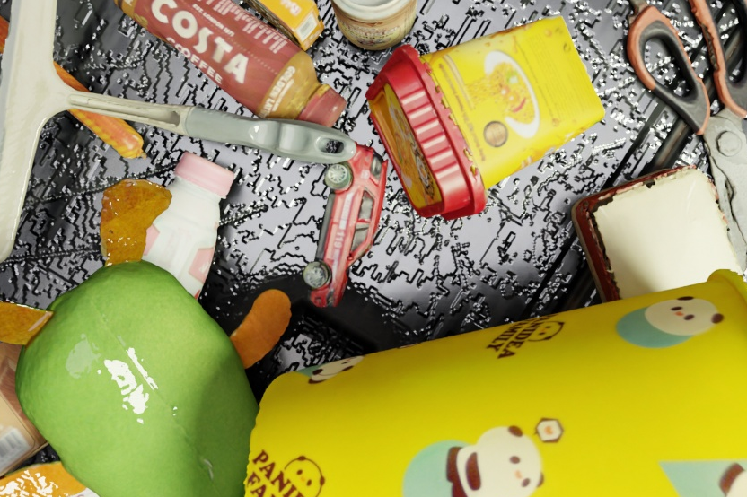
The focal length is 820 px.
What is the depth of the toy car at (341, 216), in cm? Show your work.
Edges: (363, 146), (327, 307)
True size ≈ 11.7 cm
Apparent size = √((363 - 327)² + (307 - 146)²) = 165 px
Depth = focal length × true size / apparent size = 820 × 11.7 / 165 = 58.1 cm
